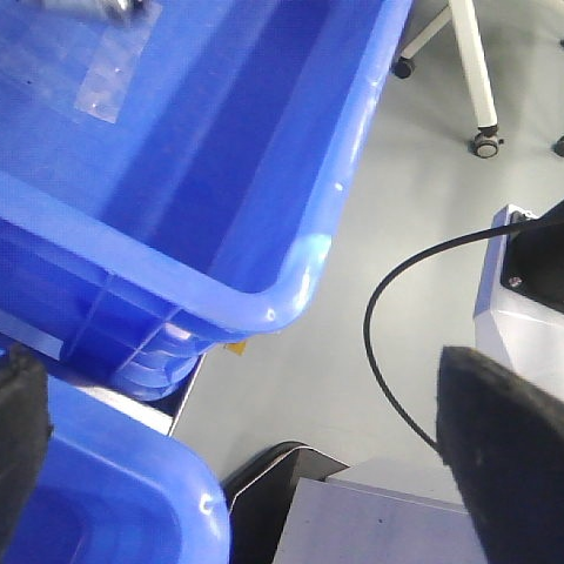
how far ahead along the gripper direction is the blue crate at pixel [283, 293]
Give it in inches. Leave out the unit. 3.8
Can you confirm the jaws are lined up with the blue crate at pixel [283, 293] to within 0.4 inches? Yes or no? no
